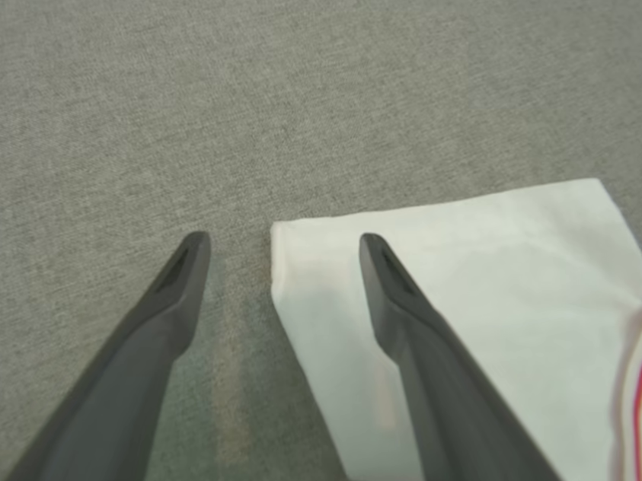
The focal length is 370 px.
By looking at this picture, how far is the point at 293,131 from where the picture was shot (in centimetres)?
14.0

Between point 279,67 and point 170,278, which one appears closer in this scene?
point 170,278

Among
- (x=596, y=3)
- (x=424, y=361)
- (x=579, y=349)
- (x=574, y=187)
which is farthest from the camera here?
(x=596, y=3)

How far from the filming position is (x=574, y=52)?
18.6cm

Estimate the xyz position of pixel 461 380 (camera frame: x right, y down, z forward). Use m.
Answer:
(0.024, 0.024, 0.067)

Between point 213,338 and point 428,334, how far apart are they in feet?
0.216

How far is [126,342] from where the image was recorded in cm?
6.2

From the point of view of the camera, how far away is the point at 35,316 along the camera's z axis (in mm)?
102

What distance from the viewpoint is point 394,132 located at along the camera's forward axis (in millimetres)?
148

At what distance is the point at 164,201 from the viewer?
0.397ft

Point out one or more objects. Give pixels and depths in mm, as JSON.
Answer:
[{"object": "white sleeve", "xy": [509, 267], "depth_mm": 132}]

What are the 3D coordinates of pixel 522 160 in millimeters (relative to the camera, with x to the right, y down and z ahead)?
(80, -32, 157)

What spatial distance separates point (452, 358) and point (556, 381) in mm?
71

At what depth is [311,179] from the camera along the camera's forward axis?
13.5 cm

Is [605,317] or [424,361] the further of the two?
[605,317]

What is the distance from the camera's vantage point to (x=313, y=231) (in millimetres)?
126

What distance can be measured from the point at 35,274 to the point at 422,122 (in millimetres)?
149

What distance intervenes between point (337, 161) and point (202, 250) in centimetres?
6.8
